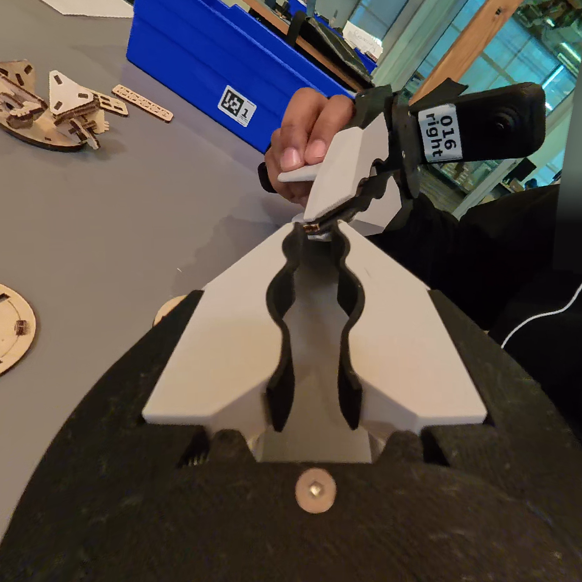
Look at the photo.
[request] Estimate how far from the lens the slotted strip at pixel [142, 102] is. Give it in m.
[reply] I'd say 0.335 metres.
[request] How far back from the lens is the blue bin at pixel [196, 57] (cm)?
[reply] It's roughly 36.9 centimetres from the lens.
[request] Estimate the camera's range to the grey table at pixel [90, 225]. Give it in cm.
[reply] Roughly 21.0 centimetres from the viewpoint.
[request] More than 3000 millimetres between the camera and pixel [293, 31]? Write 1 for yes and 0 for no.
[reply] 0
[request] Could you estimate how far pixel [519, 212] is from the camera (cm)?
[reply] Estimated at 33.7 centimetres.
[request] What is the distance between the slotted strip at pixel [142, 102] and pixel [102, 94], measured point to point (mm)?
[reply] 38 millimetres or so.
